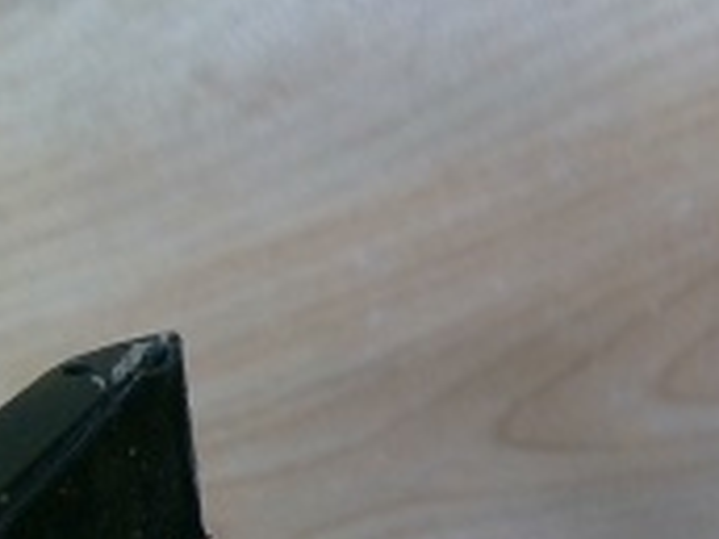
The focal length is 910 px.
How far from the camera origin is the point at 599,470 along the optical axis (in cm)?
14.7

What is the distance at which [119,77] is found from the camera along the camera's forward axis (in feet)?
0.513

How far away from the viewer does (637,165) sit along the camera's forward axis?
140 mm

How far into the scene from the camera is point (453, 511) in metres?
0.154

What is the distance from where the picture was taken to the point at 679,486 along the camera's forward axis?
0.145m

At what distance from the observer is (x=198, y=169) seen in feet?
0.511

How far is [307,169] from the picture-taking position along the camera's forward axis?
0.497ft

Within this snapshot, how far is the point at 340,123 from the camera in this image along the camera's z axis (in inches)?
5.88

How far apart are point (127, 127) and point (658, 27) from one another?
0.281 ft

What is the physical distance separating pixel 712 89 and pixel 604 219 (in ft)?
0.085

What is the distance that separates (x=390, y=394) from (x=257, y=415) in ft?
0.078

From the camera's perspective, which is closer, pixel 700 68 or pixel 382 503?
pixel 700 68

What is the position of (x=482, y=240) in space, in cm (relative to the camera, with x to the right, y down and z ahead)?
(2.0, -0.5, 14.7)

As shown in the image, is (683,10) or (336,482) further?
(336,482)

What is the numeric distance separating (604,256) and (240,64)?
65 mm

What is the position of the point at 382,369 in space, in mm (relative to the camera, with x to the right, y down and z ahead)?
(4, 17, 153)

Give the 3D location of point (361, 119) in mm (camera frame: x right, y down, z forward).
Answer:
(1, -24, 149)

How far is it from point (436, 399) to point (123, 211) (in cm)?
6.0

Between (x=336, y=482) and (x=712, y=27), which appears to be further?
(x=336, y=482)

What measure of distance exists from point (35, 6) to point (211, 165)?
36mm

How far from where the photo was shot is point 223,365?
0.523 ft
